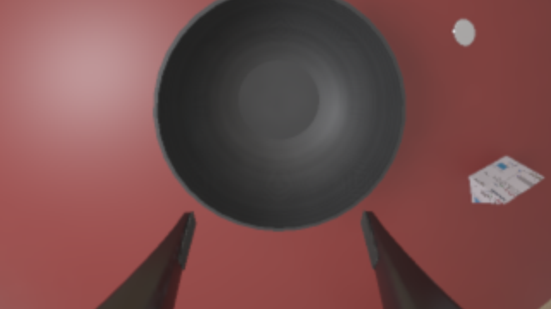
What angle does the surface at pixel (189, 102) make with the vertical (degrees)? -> around 33°
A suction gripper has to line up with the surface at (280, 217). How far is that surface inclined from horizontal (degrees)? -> around 77°
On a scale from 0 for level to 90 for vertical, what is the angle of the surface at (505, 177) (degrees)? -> around 90°
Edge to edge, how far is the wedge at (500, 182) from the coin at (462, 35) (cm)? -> around 13.1 cm
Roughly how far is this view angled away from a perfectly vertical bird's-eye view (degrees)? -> around 20°
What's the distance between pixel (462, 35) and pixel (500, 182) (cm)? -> around 14.6 cm
